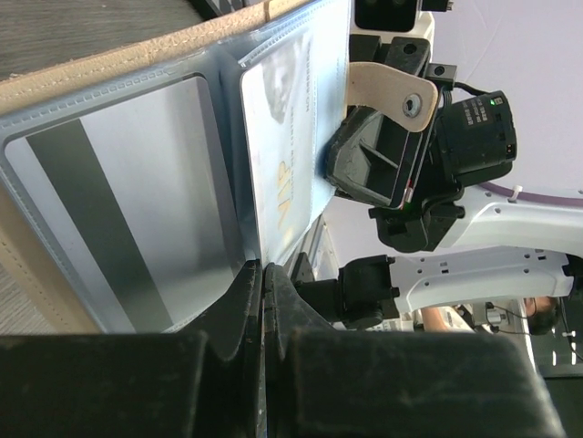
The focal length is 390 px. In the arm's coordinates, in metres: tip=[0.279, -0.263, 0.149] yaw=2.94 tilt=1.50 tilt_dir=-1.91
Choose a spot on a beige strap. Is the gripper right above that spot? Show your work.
Beige strap: pixel (382, 87)
Where the gripper would land: (17, 316)
Error right in the image ≈ 0.019 m
Error up in the image ≈ 0.093 m
Image right, in the arm's axes = (cos(yaw), sin(yaw)) = (cos(2.94), sin(2.94)) = (-0.980, 0.200)
Image up, in the arm's axes = (-sin(yaw), cos(yaw)) = (-0.200, -0.980)
Move = error right · image right + error up · image up = 0.019 · (-0.980, 0.200) + 0.093 · (-0.200, -0.980) = (-0.037, -0.087) m
New position = tip + move = (0.279, -0.263) + (-0.037, -0.087) = (0.242, -0.350) m
Length of the move = √((-0.037)² + (-0.087)²) = 0.095 m
Lined up (within 0.02 m)? 0.095 ≥ 0.02, so no
